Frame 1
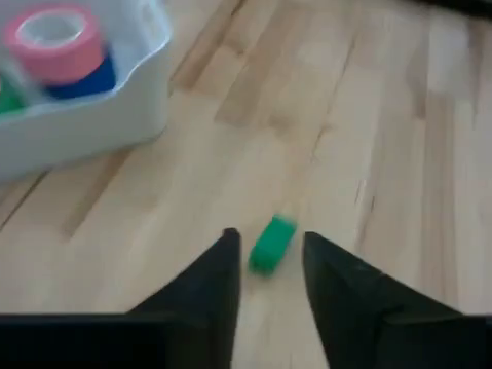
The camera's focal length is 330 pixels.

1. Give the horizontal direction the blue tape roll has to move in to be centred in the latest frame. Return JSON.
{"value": "right"}
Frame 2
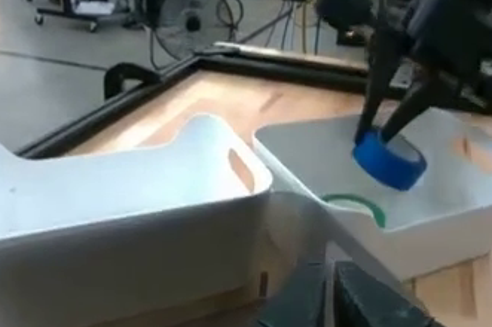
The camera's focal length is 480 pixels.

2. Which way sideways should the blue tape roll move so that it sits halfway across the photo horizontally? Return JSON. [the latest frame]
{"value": "left"}
